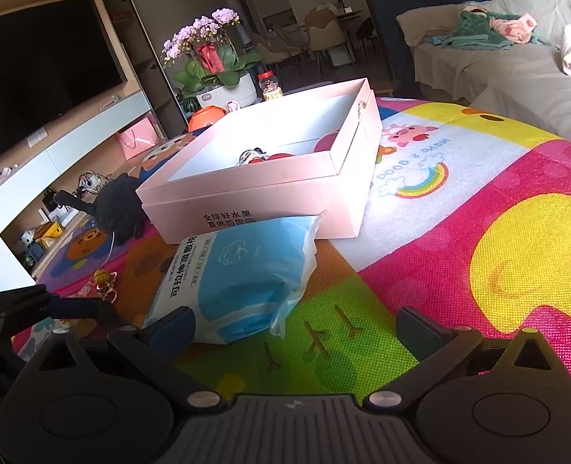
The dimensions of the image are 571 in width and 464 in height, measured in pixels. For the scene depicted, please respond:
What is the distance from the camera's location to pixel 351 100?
0.329 metres

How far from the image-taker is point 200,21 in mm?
970

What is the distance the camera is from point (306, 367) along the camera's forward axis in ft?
0.482

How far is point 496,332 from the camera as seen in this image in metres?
0.119

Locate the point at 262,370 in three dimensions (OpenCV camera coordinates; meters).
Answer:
(-0.013, 0.074, 0.154)

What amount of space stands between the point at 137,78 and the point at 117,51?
1.066 ft

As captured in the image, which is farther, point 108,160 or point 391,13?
point 108,160

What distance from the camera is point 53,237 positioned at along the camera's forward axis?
1.477 m

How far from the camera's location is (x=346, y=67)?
3.553 meters

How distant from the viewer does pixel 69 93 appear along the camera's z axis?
5.268 ft

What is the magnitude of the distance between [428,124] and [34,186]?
1943 millimetres

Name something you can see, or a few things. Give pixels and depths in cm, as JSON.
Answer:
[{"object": "pink open box", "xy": [274, 188], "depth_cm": 20.3}, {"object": "grey sofa", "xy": [518, 81], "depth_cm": 57.9}, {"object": "small yellow charm", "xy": [103, 281], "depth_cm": 27.3}, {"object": "TV cabinet", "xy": [63, 151], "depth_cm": 155.2}, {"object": "black plush toy", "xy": [119, 209], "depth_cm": 32.3}, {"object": "jar", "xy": [270, 85], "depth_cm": 116.4}]

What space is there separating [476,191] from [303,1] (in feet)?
18.602

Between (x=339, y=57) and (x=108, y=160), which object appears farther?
(x=339, y=57)

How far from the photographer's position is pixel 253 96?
120.4cm

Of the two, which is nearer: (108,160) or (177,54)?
(177,54)

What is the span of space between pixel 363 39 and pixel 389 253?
4.040 metres

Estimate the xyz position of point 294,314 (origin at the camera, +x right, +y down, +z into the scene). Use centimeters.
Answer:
(0.5, 4.9, 17.8)
